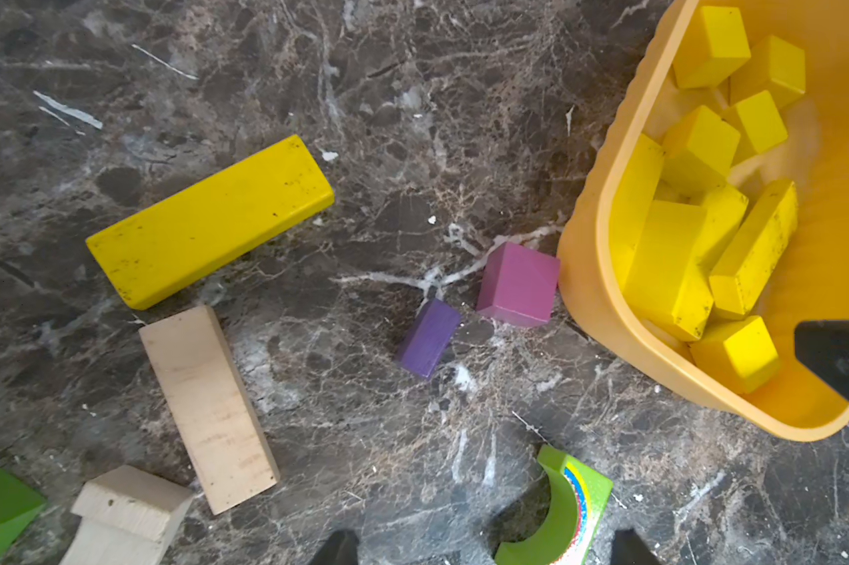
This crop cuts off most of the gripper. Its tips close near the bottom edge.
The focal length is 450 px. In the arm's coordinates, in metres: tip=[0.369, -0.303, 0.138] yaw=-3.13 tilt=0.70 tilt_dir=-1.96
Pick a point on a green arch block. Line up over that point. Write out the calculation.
Green arch block: pixel (555, 526)
Spot straight below the gripper: (402, 459)
Offset right in the image ≈ 0.073 m
Offset up in the image ≈ -0.031 m
Image right, in the arm's axes = (cos(yaw), sin(yaw)) = (cos(-3.13), sin(-3.13)) = (-1.000, -0.012)
Image up, in the arm's axes = (-sin(yaw), cos(yaw)) = (0.012, -1.000)
Move = offset right · image right + offset up · image up = 0.073 · (-1.000, -0.012) + (-0.031) · (0.012, -1.000) = (-0.073, 0.030) m
Target = tip + move = (0.369, -0.303) + (-0.073, 0.030) = (0.296, -0.273) m
Length of the move = √((-0.073)² + 0.030²) = 0.079 m
Lined up already (within 0.02 m)? 0.079 ≥ 0.02, so no
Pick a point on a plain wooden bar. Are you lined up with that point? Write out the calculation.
Plain wooden bar: pixel (208, 407)
Spot straight below the gripper: (402, 459)
Offset right in the image ≈ -0.079 m
Offset up in the image ≈ 0.025 m
Image right, in the arm's axes = (cos(yaw), sin(yaw)) = (cos(-3.13), sin(-3.13)) = (-1.000, -0.012)
Image up, in the arm's axes = (-sin(yaw), cos(yaw)) = (0.012, -1.000)
Move = offset right · image right + offset up · image up = -0.079 · (-1.000, -0.012) + 0.025 · (0.012, -1.000) = (0.079, -0.024) m
Target = tip + move = (0.369, -0.303) + (0.079, -0.024) = (0.448, -0.327) m
Length of the move = √(0.079² + (-0.024)²) = 0.083 m
Lined up (within 0.02 m)? 0.083 ≥ 0.02, so no
